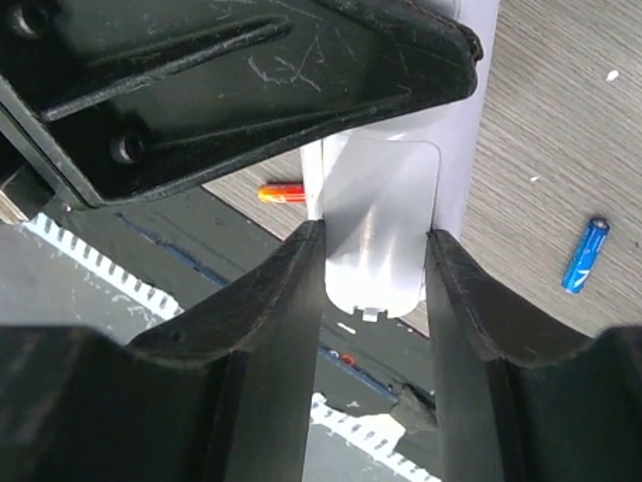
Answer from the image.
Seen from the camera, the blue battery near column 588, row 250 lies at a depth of 27.5 cm.
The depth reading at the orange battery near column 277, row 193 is 31.3 cm.
